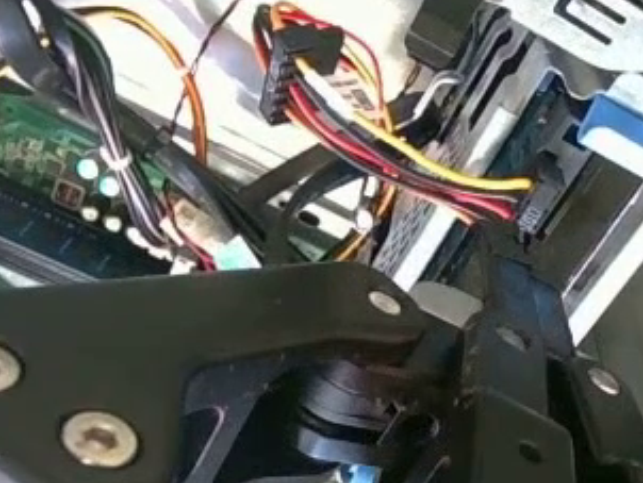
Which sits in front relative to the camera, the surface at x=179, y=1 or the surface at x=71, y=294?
the surface at x=71, y=294
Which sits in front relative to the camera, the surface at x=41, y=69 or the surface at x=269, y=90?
the surface at x=269, y=90
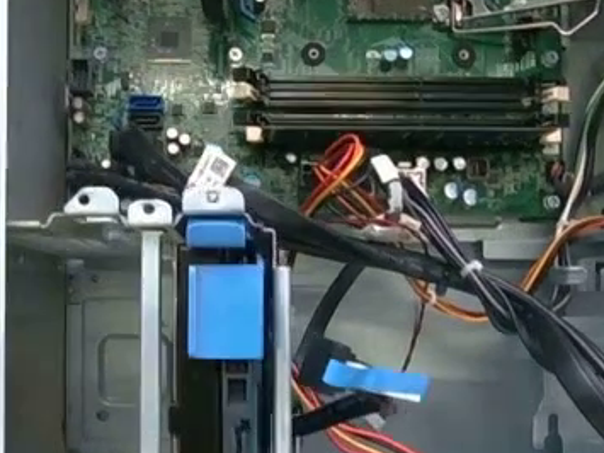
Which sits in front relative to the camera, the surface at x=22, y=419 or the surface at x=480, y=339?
the surface at x=22, y=419
